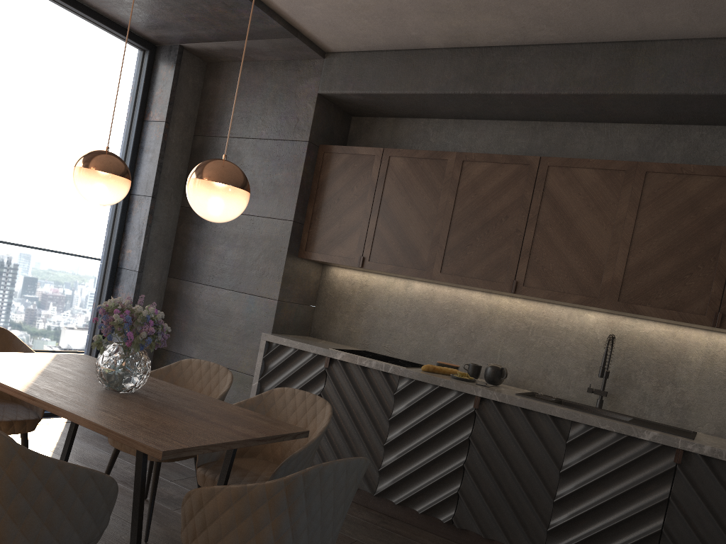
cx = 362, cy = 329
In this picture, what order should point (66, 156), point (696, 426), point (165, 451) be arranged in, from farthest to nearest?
point (66, 156)
point (696, 426)
point (165, 451)

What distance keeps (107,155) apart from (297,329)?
2455mm

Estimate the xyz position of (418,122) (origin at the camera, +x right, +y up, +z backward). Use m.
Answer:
(0.42, 1.56, -4.71)

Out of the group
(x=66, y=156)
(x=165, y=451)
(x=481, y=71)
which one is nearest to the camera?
(x=165, y=451)

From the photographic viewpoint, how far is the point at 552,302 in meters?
3.99

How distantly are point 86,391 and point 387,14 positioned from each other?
2.82m

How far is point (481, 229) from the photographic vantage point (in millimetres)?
4051

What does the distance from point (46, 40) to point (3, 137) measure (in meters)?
0.75

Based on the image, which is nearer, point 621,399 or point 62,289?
point 621,399

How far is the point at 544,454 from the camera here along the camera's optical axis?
3551mm

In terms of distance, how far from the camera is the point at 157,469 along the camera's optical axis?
9.85 feet

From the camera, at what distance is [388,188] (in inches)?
174

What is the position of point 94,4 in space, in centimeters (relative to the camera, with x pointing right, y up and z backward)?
(-189, 229, -442)

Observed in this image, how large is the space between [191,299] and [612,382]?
3.25 m

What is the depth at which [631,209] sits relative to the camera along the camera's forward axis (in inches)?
142

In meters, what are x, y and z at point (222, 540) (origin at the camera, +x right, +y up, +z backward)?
(-0.43, -0.65, -1.91)

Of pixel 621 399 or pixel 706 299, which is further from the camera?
pixel 621 399

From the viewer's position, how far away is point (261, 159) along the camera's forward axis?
4830mm

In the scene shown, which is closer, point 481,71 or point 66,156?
point 481,71

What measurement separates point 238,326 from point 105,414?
2.70 m

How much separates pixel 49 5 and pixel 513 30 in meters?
3.12

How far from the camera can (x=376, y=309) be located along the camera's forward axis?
4797 millimetres

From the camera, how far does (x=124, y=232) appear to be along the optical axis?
5.07 metres
